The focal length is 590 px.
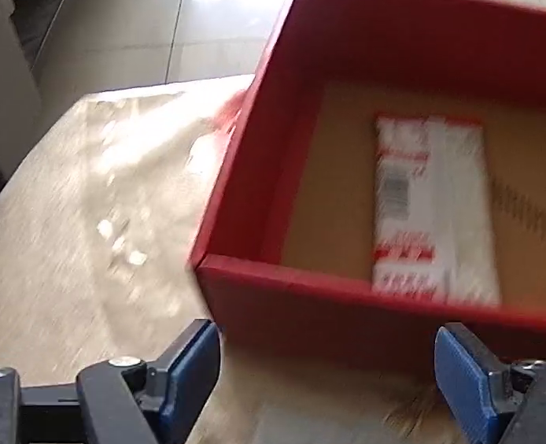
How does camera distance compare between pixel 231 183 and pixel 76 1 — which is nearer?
pixel 231 183

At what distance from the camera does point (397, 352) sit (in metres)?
0.207

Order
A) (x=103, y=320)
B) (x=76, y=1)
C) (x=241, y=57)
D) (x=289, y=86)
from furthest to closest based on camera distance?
(x=76, y=1), (x=241, y=57), (x=289, y=86), (x=103, y=320)

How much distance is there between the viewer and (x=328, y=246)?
0.266 metres

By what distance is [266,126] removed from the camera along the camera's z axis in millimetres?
253

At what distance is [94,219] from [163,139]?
5.8cm

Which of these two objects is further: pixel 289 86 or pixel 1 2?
pixel 1 2

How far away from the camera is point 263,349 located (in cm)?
23.5

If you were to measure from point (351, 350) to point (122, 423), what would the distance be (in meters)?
0.143

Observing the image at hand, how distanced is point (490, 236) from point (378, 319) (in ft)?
0.318

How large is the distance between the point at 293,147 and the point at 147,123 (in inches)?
3.32

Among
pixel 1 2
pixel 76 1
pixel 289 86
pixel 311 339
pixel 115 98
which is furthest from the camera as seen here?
pixel 76 1

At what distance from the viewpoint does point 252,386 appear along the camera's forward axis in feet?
0.765

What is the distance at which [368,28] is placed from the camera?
29.3cm

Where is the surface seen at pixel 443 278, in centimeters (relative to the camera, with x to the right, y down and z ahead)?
(7.2, 2.4, 24.2)

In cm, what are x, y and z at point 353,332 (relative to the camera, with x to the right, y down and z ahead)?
(2.8, 3.8, 20.0)

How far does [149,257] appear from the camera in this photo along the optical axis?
10.63 inches

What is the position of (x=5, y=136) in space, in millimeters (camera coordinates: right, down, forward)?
(-236, -72, 475)

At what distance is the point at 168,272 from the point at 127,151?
79 mm

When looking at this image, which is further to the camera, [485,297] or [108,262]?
[108,262]

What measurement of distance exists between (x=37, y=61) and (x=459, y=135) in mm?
473

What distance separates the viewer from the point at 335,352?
218mm

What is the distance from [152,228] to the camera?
0.279m
